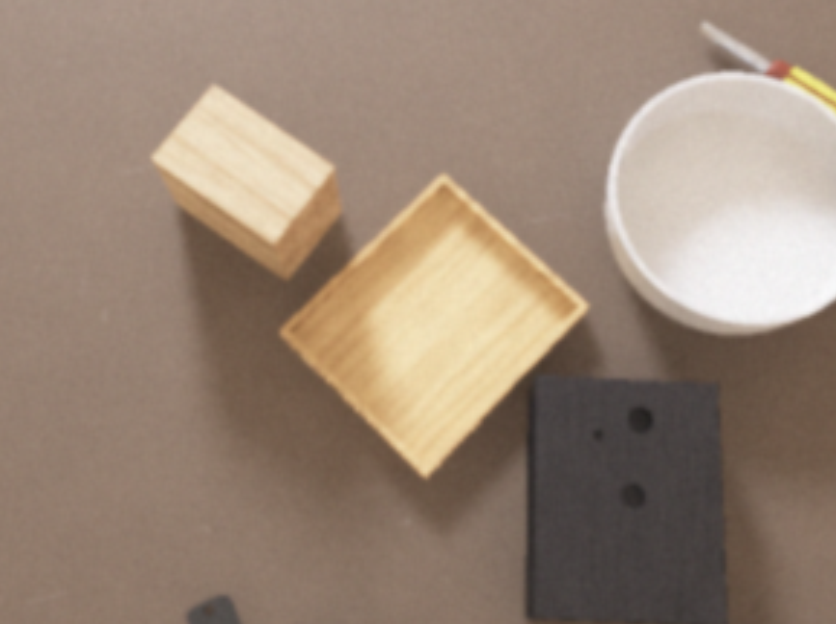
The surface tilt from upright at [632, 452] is 90 deg.
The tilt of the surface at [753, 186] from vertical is 90 deg.
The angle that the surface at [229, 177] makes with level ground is 0 deg.
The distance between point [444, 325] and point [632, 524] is 4.7 in.
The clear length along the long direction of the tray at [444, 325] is 3.9 in.
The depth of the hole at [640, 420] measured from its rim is 0.3 in.
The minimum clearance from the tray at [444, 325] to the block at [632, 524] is 0.2 in.
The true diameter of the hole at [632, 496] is 0.4 in.
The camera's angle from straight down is 14 deg.
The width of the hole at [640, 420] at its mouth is 0.4 in.
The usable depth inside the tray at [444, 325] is 0.4 in.
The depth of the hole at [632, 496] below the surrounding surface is 0.3 in.
